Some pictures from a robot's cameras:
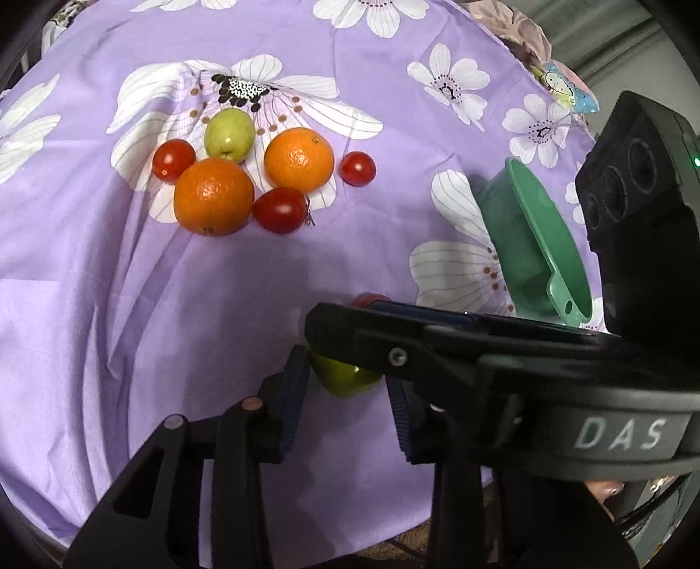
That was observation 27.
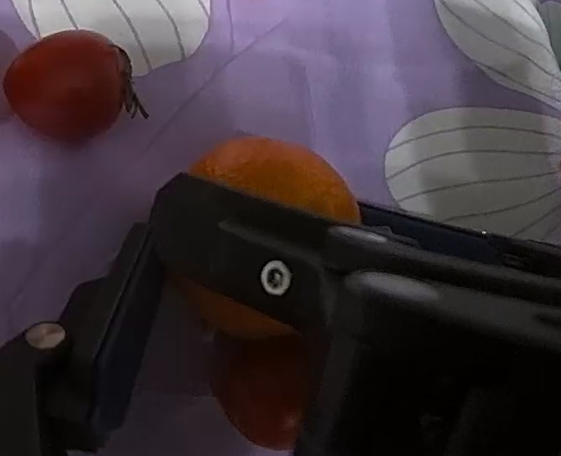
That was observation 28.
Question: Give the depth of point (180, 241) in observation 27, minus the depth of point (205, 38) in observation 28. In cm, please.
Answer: -2.9 cm.

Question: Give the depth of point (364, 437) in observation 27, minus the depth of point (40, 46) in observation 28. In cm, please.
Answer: 2.5 cm.

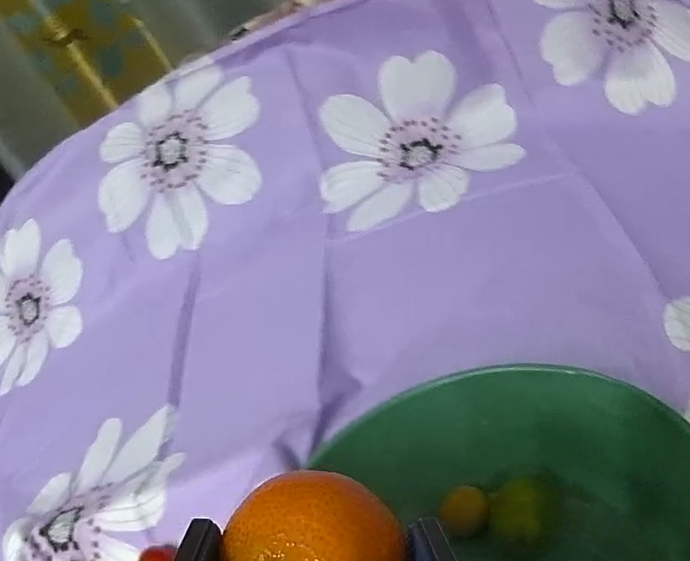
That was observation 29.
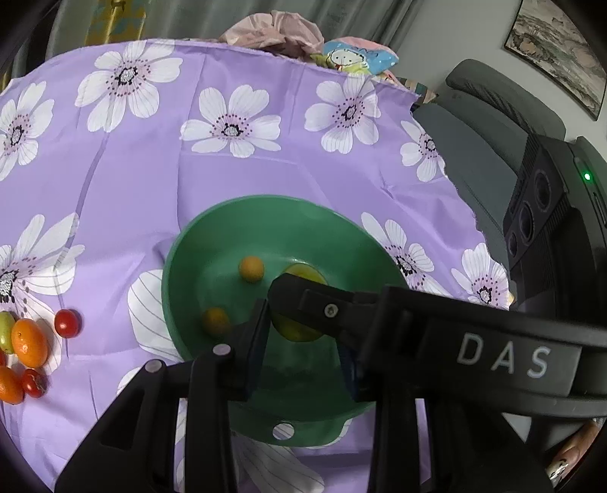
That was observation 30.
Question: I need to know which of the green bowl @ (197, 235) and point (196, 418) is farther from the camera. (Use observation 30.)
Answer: The green bowl @ (197, 235).

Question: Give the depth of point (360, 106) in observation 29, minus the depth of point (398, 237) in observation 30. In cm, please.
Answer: 13.2 cm.

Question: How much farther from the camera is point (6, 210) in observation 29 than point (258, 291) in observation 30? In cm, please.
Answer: 41.1 cm.

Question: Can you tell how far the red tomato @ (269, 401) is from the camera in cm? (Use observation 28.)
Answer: About 10.9 cm.

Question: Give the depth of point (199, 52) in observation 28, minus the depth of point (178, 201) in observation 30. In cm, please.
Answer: -11.4 cm.

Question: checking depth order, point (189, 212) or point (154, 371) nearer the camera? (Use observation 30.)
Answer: Point (154, 371).

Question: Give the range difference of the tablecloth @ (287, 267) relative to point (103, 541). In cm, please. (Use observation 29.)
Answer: About 18.6 cm.

